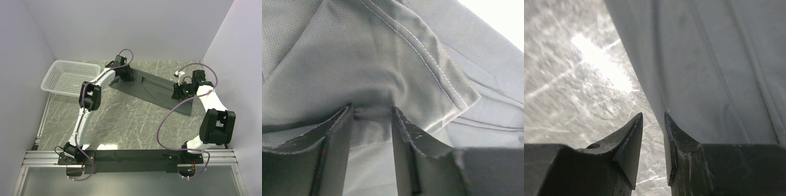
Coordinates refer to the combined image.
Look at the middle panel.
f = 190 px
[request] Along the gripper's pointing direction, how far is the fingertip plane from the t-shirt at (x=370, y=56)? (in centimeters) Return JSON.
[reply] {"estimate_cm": 2.6}
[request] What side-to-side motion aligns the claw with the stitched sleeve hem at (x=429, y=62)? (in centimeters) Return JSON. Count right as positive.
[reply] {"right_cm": 4.5}
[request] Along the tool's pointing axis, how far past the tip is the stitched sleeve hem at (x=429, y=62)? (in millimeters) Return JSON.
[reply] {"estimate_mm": 32}
